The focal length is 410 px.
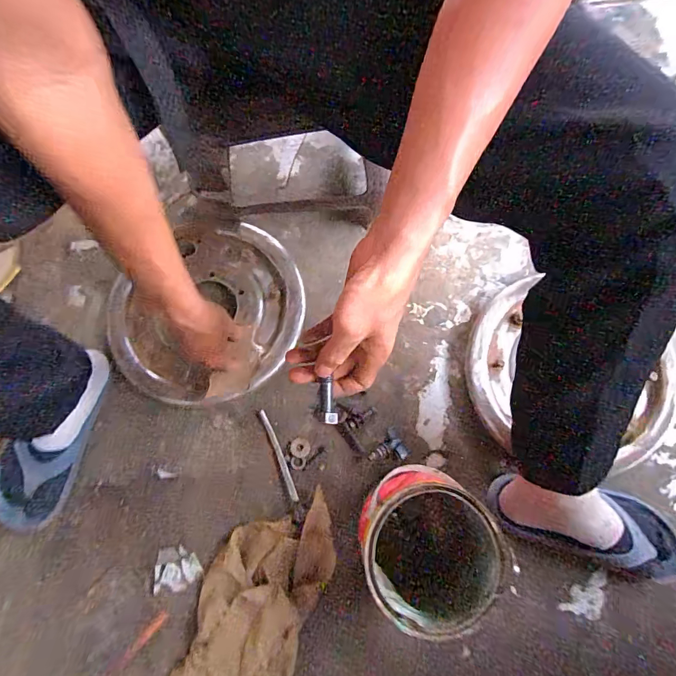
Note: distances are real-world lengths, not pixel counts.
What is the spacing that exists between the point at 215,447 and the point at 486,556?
394mm

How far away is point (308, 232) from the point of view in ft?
2.30

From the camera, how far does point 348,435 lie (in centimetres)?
61.2

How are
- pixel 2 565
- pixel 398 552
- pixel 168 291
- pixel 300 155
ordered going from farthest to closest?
1. pixel 300 155
2. pixel 2 565
3. pixel 398 552
4. pixel 168 291

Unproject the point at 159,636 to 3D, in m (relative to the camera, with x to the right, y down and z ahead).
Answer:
(-0.240, 0.402, 0.550)

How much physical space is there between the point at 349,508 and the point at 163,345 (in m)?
0.37

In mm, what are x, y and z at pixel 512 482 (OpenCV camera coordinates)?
(238, 197, 557)

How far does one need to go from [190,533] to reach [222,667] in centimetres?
16.6

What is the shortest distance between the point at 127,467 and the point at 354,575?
35.9 centimetres

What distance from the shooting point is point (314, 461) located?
602 mm

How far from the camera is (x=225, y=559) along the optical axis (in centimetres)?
56.3

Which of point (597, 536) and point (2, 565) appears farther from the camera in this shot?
point (2, 565)

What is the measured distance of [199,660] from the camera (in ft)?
1.70

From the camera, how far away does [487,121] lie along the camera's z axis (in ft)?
0.91

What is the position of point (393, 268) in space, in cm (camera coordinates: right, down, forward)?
(4.0, -5.0, 29.7)

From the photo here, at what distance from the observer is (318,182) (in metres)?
0.71

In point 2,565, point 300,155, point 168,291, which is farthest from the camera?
point 300,155

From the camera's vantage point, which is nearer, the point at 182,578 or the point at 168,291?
the point at 168,291

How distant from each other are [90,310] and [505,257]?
2.274ft

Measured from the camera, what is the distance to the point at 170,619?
21.98 inches

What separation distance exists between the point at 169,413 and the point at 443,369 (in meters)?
0.43

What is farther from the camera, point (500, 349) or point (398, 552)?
point (500, 349)

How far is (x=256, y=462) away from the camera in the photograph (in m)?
0.61
